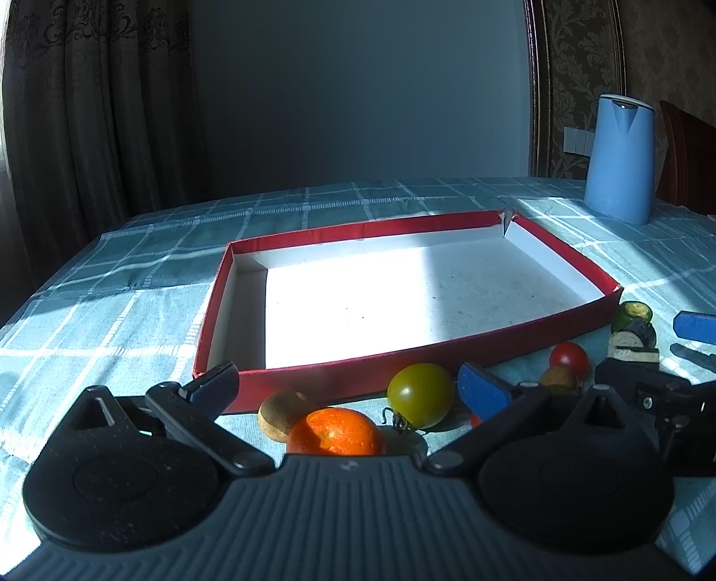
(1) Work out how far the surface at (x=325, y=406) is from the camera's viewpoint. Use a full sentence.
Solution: Relative to the camera, the surface at (x=325, y=406) sits at a depth of 18.3 cm.
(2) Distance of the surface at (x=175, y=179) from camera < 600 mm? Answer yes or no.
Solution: no
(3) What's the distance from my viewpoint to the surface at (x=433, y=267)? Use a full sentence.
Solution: The camera sees the surface at (x=433, y=267) at a depth of 32.0 cm.
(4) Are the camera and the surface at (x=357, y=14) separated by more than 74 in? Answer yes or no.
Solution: no
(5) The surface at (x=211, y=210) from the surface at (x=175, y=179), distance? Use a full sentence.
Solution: The direct distance between the surface at (x=211, y=210) and the surface at (x=175, y=179) works out to 67.5 cm.
